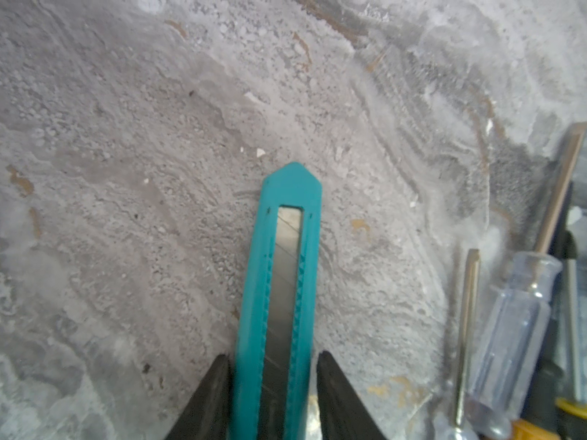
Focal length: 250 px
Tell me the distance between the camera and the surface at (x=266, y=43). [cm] Roughly 10.6 cm.
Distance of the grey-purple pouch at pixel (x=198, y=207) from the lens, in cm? Not in this picture.
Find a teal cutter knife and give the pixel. (x=279, y=267)
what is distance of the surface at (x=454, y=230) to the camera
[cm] Roughly 12.1 cm.
